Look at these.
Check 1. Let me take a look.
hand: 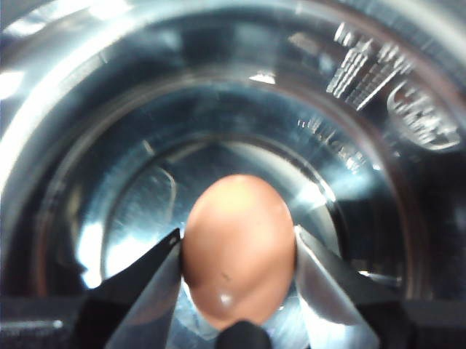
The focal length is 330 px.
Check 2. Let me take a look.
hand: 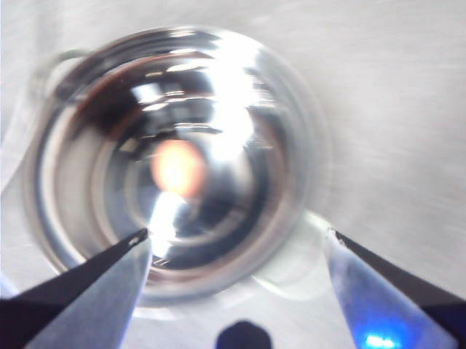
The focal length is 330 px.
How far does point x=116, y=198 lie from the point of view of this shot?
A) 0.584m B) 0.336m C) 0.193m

B

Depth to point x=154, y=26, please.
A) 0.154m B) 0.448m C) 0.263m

B

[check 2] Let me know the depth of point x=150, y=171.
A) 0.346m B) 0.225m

A

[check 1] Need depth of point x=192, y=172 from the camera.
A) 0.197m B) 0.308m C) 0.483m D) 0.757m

A

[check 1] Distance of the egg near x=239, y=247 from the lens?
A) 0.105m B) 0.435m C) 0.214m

A

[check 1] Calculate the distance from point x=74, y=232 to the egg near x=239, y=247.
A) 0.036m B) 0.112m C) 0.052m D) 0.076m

B

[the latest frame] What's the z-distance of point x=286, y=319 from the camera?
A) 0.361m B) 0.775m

A

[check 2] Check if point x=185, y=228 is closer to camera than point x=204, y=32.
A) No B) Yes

A

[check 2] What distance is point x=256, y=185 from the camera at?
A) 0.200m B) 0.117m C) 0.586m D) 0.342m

D

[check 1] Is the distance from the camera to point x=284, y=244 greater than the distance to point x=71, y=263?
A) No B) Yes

A

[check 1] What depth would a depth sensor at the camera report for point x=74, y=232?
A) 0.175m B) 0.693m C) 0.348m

A

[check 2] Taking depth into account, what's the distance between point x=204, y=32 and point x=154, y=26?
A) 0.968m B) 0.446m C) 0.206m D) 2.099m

C

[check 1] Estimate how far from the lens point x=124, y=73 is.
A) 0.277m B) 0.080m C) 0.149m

C

